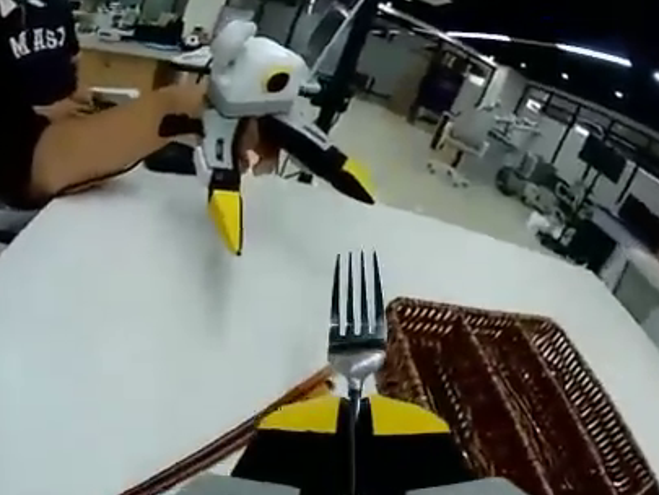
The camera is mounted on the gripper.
Between point <183, 347> and point <357, 49>, the more distant from the lens is point <357, 49>.
The image puts the tray at pixel <544, 425> at a depth of 25.7 centimeters.
From the lens, point <536, 302> is about 50.2 centimeters away.
From where the picture was taken, point <440, 315> is about 31.7 centimeters away.
The depth of point <573, 310> is 53.0 centimeters.
